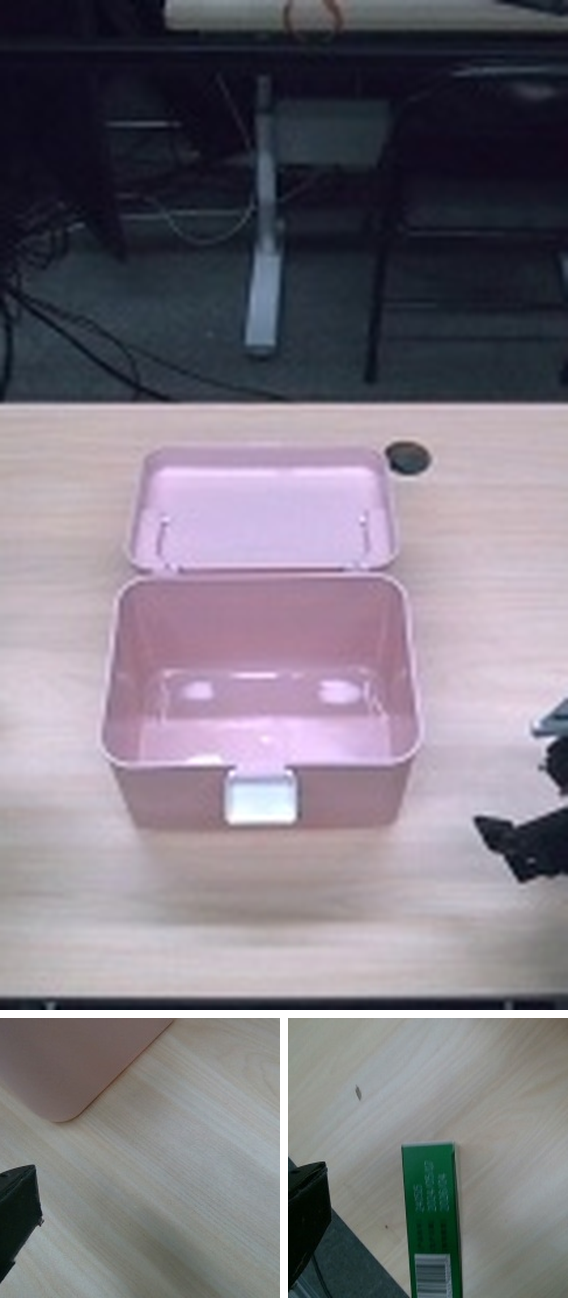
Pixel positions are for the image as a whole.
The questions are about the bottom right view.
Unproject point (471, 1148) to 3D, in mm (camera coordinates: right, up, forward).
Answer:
(46, 10, 268)

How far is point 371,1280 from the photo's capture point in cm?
100.0

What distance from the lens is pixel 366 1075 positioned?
28.0 cm

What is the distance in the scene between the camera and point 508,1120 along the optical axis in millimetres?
263

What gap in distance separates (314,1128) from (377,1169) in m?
0.09

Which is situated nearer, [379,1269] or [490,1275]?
[490,1275]

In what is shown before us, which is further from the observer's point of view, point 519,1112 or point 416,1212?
point 519,1112

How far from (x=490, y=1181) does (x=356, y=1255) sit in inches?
34.99

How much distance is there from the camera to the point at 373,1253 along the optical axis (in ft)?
0.94

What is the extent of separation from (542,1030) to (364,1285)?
1.05 m

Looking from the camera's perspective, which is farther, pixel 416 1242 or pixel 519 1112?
pixel 519 1112

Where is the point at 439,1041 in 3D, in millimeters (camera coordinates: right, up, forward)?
(12, 124, 269)

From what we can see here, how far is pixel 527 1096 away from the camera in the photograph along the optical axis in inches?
10.20

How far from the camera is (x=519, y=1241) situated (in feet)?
0.87

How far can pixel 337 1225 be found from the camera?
3.291 feet

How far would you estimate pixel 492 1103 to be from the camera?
26.4cm

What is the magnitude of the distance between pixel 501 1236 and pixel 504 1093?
0.496ft

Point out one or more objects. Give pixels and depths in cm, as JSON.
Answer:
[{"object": "green carton", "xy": [432, 1222], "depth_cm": 13.2}]
